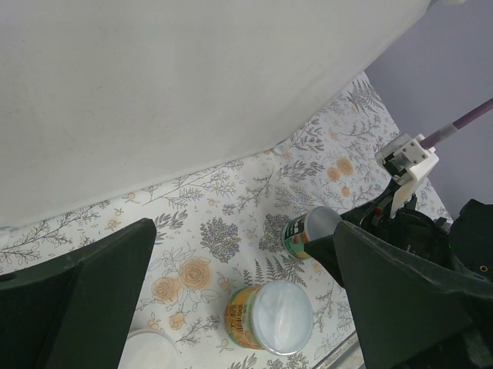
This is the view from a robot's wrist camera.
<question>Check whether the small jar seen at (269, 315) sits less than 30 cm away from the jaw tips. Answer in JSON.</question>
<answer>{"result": true}</answer>
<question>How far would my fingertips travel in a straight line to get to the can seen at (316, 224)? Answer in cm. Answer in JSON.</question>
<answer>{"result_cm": 27.5}</answer>
